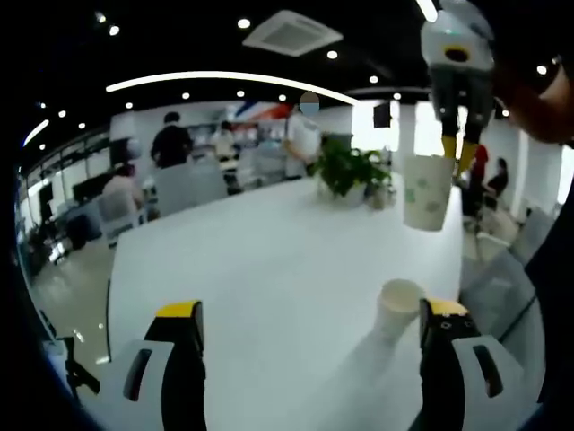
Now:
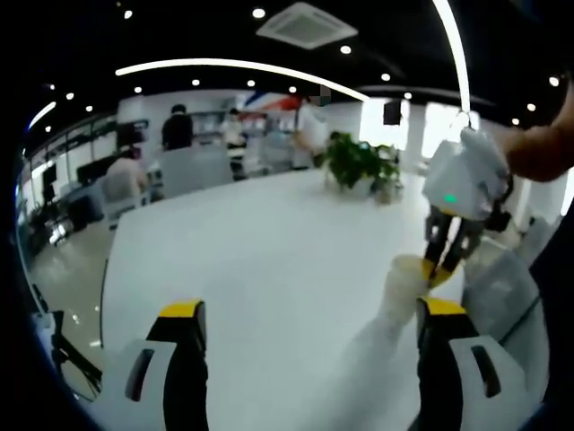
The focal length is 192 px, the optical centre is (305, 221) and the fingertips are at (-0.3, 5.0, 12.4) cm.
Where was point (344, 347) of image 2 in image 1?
[343, 353]
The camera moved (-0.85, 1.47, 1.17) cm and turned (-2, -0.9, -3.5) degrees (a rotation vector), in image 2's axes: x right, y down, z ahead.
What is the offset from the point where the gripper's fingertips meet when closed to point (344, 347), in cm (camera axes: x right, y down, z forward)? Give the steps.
Match in image 1: (343, 353)
Lens distortion: too large to triangulate
Depth ≈ 24.6 cm
Right of the camera ≈ 6.0 cm
Down from the camera ≈ 19.5 cm
From the fingertips = (right, down, depth) - fingertips = (6.0, 19.5, 24.6) - (-0.3, 5.0, 12.4) = (6.3, 14.5, 12.2) cm
Is that point where the fingertips would close? no
